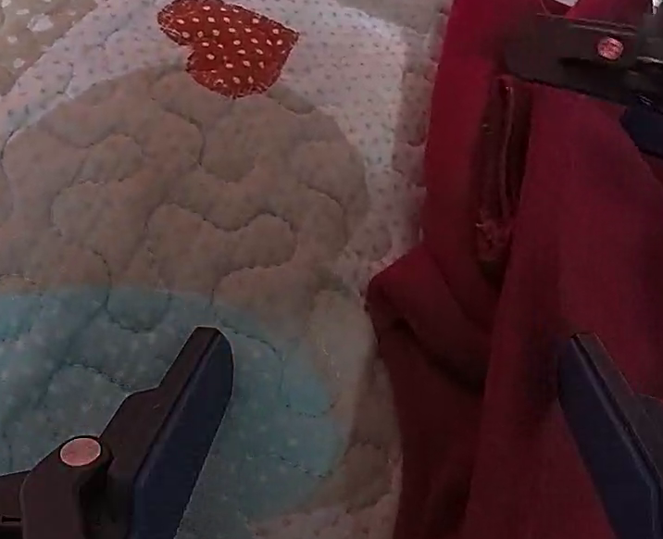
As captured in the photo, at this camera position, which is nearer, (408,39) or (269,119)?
(269,119)

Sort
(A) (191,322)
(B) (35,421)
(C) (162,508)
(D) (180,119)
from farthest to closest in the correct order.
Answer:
1. (D) (180,119)
2. (A) (191,322)
3. (B) (35,421)
4. (C) (162,508)

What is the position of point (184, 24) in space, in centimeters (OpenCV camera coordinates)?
(-4.7, -7.5, 16.2)

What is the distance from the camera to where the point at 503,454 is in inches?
4.29

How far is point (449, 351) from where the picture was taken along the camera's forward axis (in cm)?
13.3

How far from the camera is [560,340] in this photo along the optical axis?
12.2 cm

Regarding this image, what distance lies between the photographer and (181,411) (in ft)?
0.302

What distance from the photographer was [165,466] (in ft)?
0.271

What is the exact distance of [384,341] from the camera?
0.472 ft

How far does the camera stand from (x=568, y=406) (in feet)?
0.354

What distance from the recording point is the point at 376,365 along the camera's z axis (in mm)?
142

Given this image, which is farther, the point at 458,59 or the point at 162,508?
the point at 458,59

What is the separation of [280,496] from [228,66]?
0.120 meters

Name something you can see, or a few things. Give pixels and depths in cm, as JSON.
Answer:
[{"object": "patchwork quilt", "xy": [76, 153], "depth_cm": 13.1}, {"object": "dark red garment", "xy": [540, 339], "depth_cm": 12.0}]

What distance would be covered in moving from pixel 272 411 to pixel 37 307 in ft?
0.189

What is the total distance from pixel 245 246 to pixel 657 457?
10.4cm

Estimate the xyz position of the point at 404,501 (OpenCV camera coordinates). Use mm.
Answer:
(16, 56, 127)

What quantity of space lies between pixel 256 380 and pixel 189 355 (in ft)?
0.080
